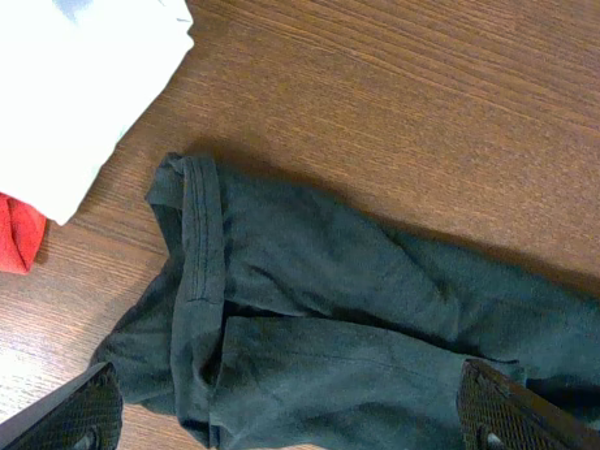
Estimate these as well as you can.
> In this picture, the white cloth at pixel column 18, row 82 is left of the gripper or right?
The answer is left.
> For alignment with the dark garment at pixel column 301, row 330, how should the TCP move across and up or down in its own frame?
It's 6 mm to the right and 100 mm down.
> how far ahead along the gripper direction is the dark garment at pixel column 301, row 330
About 142 mm, forward only.
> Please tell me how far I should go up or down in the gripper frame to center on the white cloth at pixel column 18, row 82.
The up/down move of the end effector in its own frame that lines it up with the white cloth at pixel column 18, row 82 is 47 mm up.
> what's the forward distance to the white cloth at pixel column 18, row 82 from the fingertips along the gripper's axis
161 mm ahead.
